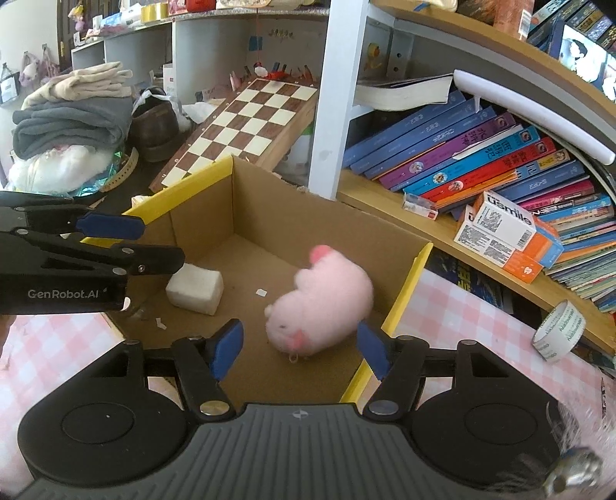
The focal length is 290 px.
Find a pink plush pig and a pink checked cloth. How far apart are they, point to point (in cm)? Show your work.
Pink plush pig: pixel (308, 320), depth ~ 24.0 cm
Pink checked cloth: pixel (443, 315), depth ~ 32.4 cm
Difference across the image ~ 17.5 cm
Depth difference = 32.4 - 24.0 = 8.4 cm
Distance = sqrt(difference across the image**2 + depth difference**2) = sqrt(17.5**2 + 8.4**2) = 19.4 cm
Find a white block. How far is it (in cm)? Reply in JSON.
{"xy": [195, 289], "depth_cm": 28.0}
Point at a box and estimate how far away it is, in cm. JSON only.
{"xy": [471, 237], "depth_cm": 34.4}
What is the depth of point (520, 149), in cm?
28.4
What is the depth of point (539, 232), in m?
0.279
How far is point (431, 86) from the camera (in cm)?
27.8
